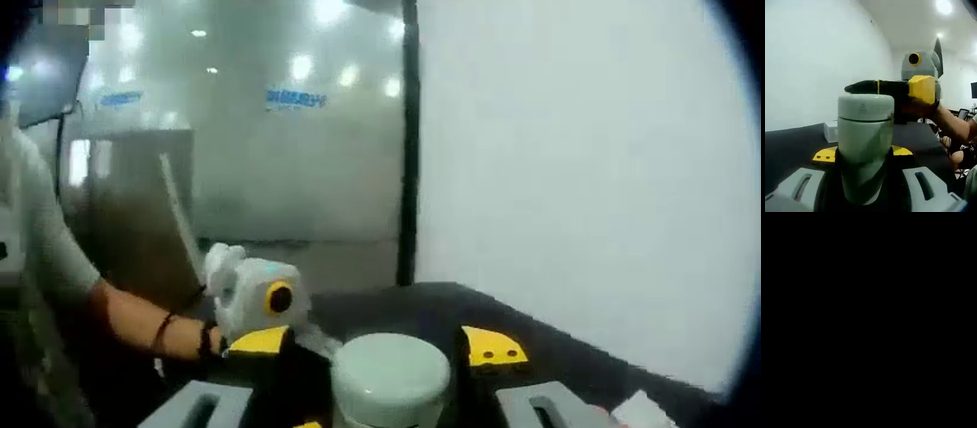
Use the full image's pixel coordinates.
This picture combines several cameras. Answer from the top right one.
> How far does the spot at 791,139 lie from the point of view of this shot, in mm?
242 millimetres
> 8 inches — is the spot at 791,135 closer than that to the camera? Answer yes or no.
No
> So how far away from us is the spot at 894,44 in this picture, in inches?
78.7 inches
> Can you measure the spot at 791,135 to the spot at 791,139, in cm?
4.5 centimetres
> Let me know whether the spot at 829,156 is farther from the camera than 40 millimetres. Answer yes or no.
Yes
